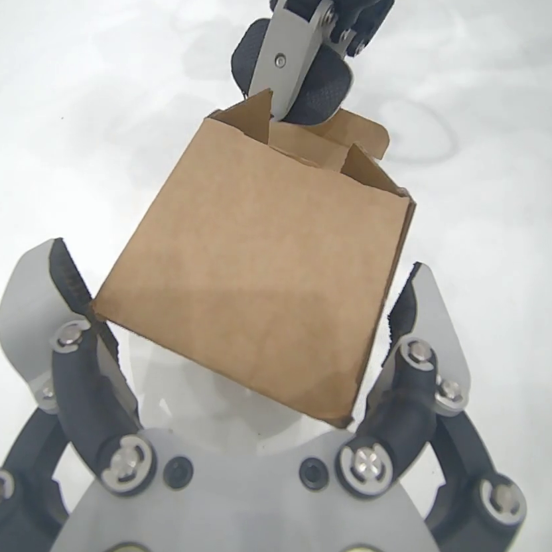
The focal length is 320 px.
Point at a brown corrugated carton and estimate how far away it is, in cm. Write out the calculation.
Pixel: (258, 265)
Endpoints: (163, 186), (387, 290)
Span in the image = √((387 − 163)² + (290 − 186)²) = 247 px
True span ≈ 8.1 cm
Distance from the camera = focal length × true span ÷ span in the image = 320 × 8.1 ÷ 247 = 10.5 cm
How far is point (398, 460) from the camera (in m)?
0.060
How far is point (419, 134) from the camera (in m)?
0.223
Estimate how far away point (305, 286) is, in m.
0.095
